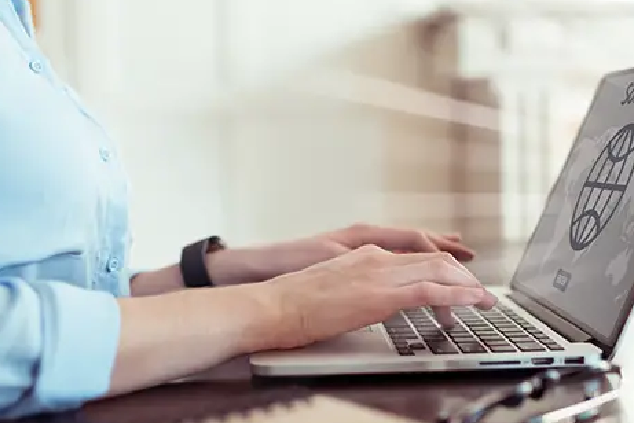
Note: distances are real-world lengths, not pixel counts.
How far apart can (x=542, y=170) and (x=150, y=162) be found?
3.58 ft

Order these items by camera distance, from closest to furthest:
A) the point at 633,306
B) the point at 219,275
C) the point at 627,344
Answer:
the point at 633,306 < the point at 627,344 < the point at 219,275

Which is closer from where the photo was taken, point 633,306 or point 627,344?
point 633,306

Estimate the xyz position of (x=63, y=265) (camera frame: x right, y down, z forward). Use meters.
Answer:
(-0.21, 0.04, 0.84)

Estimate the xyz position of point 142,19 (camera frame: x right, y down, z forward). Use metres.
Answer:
(-0.48, -0.53, 2.81)

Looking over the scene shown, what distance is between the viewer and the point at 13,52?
799 mm

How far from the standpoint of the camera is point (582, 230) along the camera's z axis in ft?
2.81

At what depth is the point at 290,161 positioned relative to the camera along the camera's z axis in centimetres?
294

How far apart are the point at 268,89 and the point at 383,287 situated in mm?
2233

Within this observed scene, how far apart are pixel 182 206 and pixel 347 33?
0.70 m

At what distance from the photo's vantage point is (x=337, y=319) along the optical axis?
73 cm

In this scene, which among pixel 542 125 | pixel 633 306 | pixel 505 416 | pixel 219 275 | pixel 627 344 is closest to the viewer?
pixel 505 416

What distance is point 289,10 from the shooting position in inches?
116

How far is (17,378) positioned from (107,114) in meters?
2.23

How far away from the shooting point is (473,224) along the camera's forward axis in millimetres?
2997

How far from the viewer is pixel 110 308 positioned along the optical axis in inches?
25.6

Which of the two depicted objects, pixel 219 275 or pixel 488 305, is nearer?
pixel 488 305

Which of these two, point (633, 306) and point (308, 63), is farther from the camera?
point (308, 63)

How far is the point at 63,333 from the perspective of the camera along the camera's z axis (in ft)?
2.04

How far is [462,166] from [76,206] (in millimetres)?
2293

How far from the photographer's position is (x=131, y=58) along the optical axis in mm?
2799

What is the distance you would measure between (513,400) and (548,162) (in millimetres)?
2362

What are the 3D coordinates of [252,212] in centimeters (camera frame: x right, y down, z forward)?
(-18, 0, 291)
